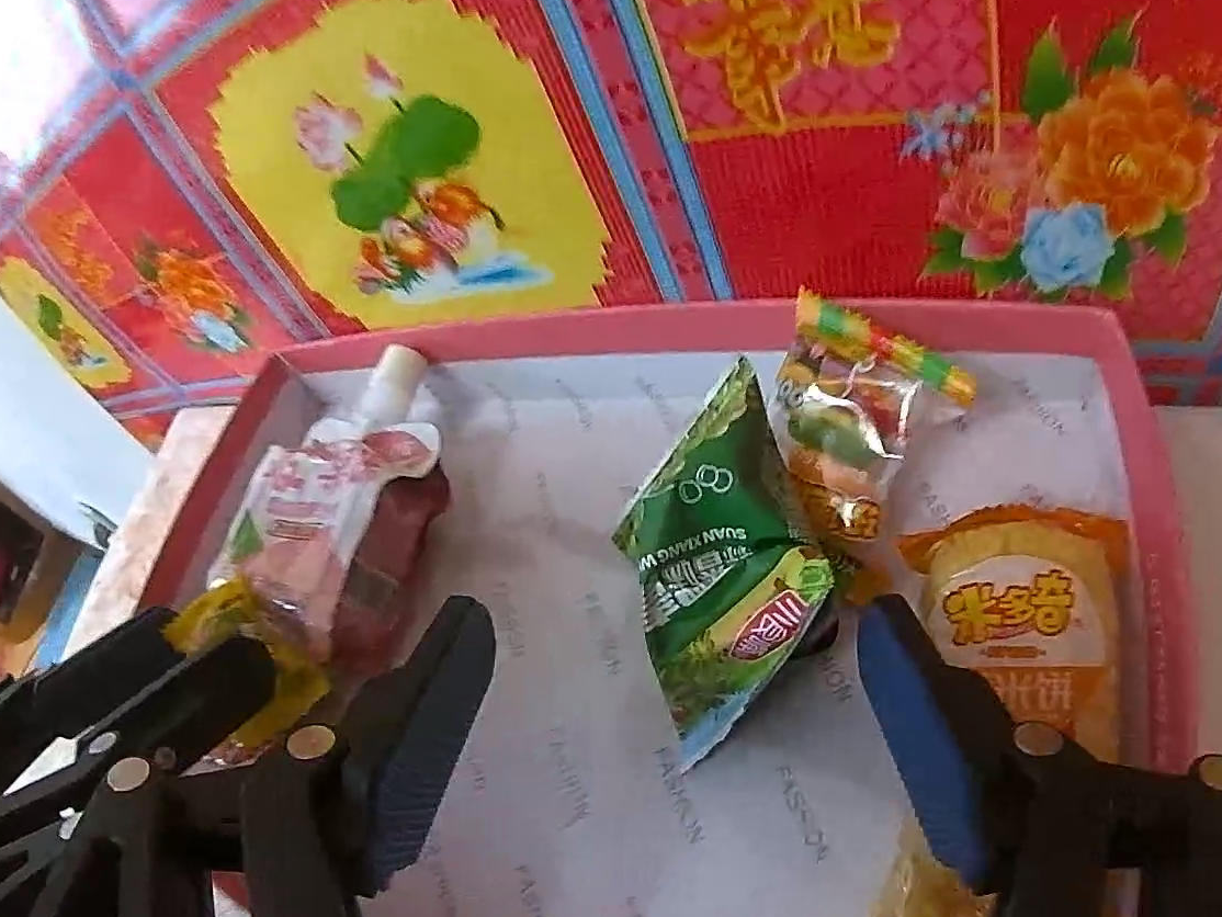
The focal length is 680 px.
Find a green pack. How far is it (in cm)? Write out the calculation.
Position in the image: (717, 538)
Endpoints: (640, 584), (812, 534)
Size in pixels = √((812 − 640)² + (584 − 534)²) = 179 px
Physical size ≈ 3.4 cm
Distance = focal length × physical size ÷ size in pixels = 680 × 3.4 ÷ 179 = 12.9 cm
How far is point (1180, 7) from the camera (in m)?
0.077
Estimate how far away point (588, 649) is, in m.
0.154
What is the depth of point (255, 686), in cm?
12.1
